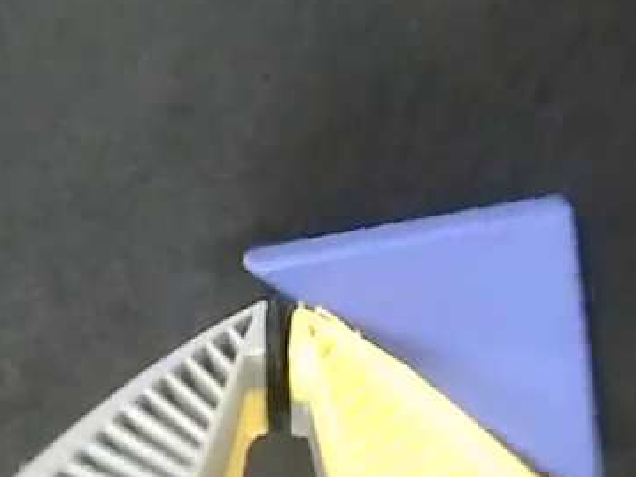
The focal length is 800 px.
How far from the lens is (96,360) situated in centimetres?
12.7

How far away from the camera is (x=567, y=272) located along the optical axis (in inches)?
4.52

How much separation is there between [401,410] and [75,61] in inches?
2.56

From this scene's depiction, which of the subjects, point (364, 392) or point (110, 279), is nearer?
point (364, 392)

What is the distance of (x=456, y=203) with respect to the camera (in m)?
0.12

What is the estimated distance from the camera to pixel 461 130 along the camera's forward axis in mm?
113

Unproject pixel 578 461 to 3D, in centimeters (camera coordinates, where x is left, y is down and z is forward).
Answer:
(-4.0, 3.4, 12.5)

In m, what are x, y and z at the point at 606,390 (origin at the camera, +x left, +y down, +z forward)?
(-0.044, 0.023, 0.125)

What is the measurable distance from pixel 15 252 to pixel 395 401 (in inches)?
2.44

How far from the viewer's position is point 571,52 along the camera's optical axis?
10.9 cm

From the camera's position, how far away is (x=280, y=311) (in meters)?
0.12

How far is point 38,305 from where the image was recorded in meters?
0.12

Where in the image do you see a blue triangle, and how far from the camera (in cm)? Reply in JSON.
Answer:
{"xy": [479, 305], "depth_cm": 11.7}

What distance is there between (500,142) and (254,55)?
3.7 centimetres

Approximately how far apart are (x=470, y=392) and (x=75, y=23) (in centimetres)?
7.8

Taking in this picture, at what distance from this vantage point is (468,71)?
11.0 centimetres
